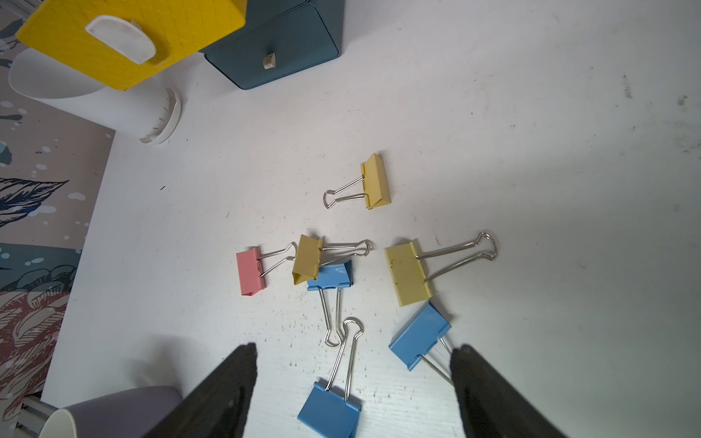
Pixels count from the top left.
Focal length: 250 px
Please tell me how long the blue clip at (412, 342) is. In centimeters, please.
around 5.0 centimeters
Please estimate how far the blue clip at (412, 342) lies from the yellow clip at (305, 268). In centimeters, please.
around 11.9 centimeters
